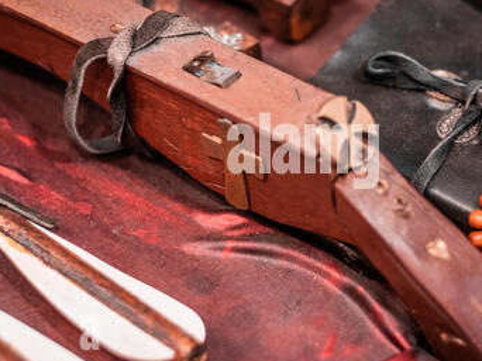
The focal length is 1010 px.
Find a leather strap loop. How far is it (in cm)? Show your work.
Position in the image: (116, 88)
Edges: (81, 147), (158, 11)
Span in pixels = √((158 − 81)² + (147 − 11)²) = 156 px
Real span ≈ 9.1 cm
Depth = focal length × real span / span in pixels = 1010 × 9.1 / 156 = 58.9 cm
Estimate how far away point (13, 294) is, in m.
0.578
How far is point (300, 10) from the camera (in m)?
0.737
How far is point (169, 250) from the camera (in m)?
0.611
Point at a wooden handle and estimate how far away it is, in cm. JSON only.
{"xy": [434, 271], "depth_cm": 51.6}
